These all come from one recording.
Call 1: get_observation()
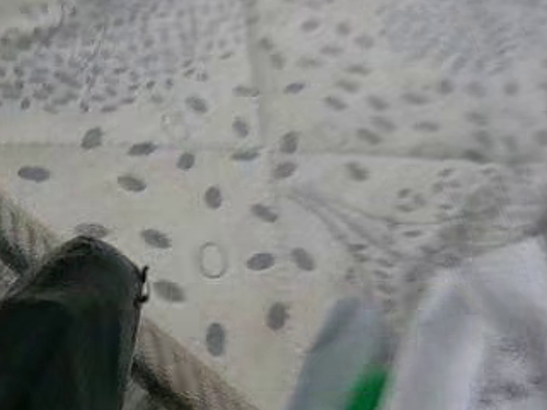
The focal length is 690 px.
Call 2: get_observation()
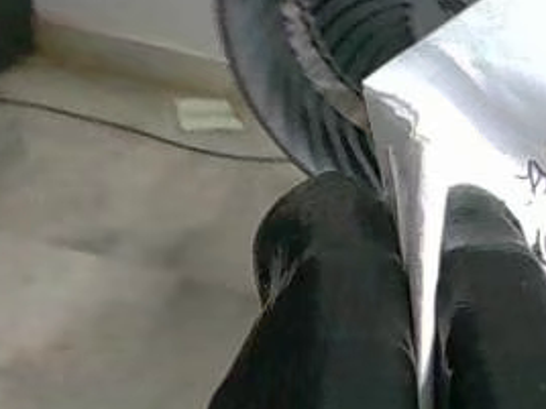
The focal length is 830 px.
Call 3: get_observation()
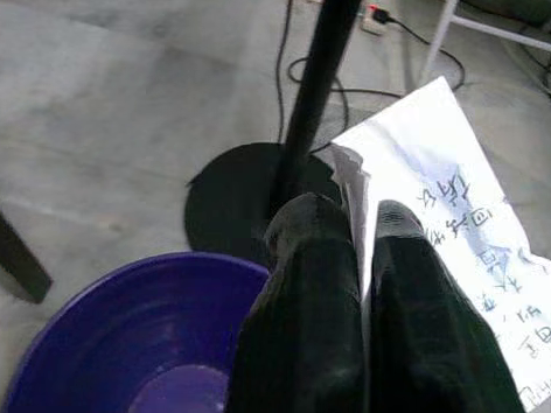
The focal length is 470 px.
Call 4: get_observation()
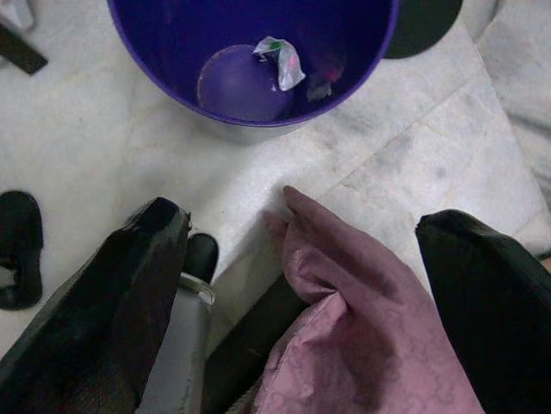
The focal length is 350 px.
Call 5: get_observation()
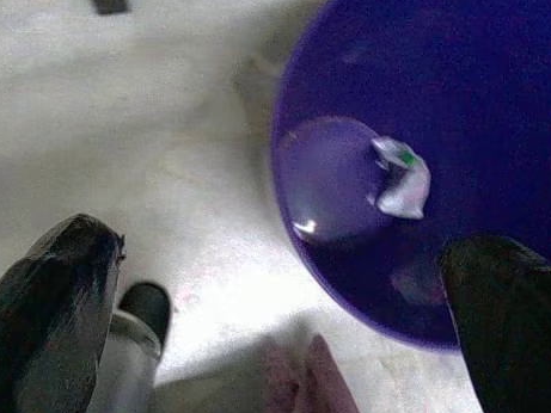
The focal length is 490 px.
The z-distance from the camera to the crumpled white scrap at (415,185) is 57.0 cm.
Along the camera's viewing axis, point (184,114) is 60.6 cm out.
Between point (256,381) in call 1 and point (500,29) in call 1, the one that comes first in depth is point (256,381) in call 1.
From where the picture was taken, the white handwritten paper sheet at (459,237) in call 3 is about 11.5 cm away.
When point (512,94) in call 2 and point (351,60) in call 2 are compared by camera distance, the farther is point (351,60) in call 2.
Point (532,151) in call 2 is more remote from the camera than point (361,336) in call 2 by 3.5 cm.
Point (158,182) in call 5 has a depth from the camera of 59.5 cm.
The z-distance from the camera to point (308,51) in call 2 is 42.9 cm.
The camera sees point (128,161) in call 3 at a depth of 79.5 cm.
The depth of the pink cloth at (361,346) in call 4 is 22.8 cm.
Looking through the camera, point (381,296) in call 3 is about 6.5 cm away.
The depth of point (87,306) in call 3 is 41.9 cm.
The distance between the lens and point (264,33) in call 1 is 25.7 cm.
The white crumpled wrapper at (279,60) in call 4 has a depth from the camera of 56.9 cm.
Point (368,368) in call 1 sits 15.5 cm from the camera.
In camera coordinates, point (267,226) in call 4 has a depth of 60.8 cm.
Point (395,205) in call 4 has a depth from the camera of 64.8 cm.
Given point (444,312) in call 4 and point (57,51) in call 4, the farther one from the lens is point (57,51) in call 4.
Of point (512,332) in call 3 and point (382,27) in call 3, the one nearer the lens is point (512,332) in call 3.
